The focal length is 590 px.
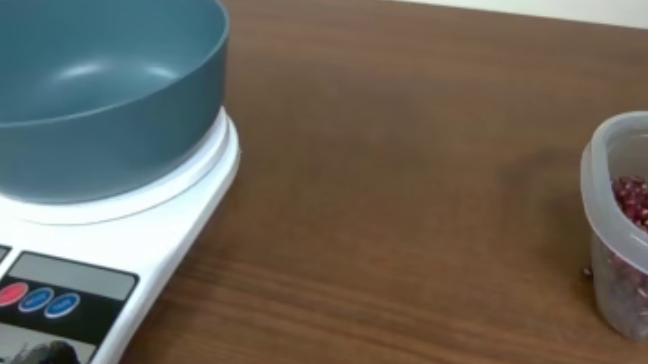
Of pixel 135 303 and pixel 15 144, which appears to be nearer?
pixel 15 144

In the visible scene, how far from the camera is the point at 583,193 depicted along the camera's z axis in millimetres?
265

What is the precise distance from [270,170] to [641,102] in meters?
0.296

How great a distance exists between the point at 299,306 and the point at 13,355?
130 mm

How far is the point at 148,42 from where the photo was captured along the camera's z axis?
394mm

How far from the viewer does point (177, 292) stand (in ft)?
1.041

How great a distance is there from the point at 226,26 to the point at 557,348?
23.7 centimetres

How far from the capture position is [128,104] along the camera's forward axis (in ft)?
0.880

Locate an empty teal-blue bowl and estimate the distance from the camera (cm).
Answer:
[60, 80], 39.3 cm

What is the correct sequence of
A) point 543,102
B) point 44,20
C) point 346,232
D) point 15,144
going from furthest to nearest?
1. point 543,102
2. point 44,20
3. point 346,232
4. point 15,144

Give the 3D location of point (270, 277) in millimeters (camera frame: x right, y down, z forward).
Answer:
(-28, 51, 322)

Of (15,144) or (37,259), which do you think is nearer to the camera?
(15,144)

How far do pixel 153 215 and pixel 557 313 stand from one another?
0.219m

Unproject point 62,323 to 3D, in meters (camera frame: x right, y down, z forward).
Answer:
(-0.119, 0.064, 0.282)

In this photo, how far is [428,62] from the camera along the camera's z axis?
1.654 feet

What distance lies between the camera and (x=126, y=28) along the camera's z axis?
1.287ft

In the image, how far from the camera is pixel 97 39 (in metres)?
0.394

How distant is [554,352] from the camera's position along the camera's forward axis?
27.9 centimetres
